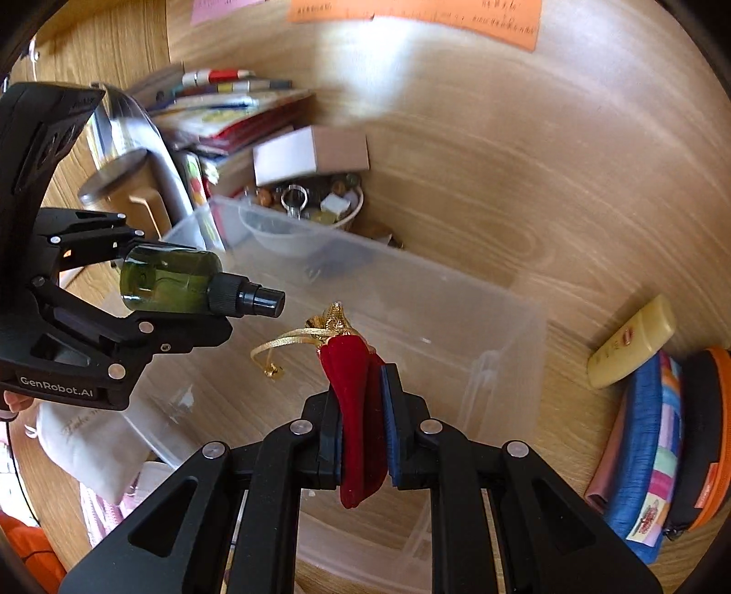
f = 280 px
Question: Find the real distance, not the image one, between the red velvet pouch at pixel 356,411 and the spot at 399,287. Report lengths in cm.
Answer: 10.9 centimetres

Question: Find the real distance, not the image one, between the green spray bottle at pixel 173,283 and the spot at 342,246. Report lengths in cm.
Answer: 10.3 centimetres

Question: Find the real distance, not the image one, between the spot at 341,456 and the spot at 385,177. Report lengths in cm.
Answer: 22.8 centimetres

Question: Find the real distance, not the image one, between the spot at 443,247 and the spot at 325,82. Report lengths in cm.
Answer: 19.0 centimetres

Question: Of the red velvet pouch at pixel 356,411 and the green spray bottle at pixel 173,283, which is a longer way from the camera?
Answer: the green spray bottle

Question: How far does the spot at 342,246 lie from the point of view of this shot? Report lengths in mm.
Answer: 176 millimetres

